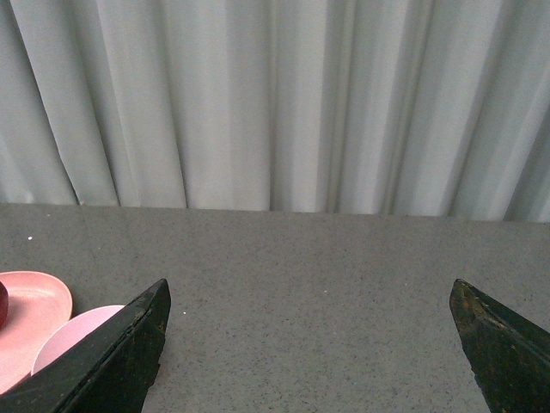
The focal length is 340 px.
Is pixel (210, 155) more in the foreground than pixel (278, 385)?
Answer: no
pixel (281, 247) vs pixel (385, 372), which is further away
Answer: pixel (281, 247)
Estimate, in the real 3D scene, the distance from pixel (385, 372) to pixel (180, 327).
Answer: about 257 mm
